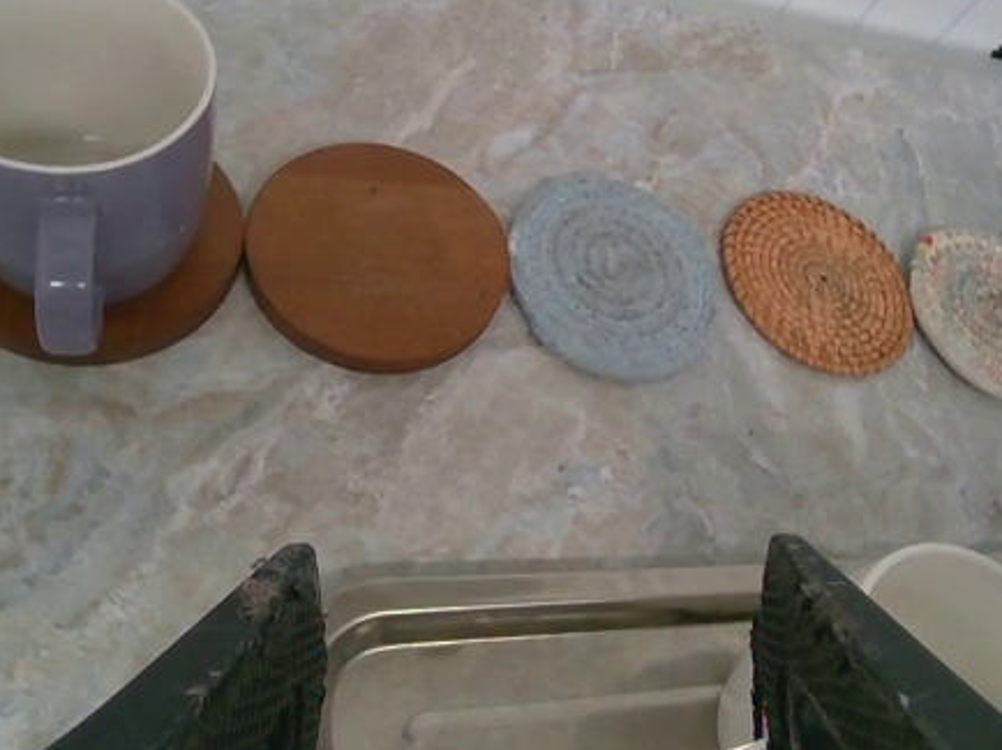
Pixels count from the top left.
Question: If this image were split down the middle into two tiles, which tile would lack the lilac cup, right or left?
Answer: right

Question: Suppose the image is cut in two down the middle and only the right piece is saved. Is the lilac cup in the saved piece?
Answer: no

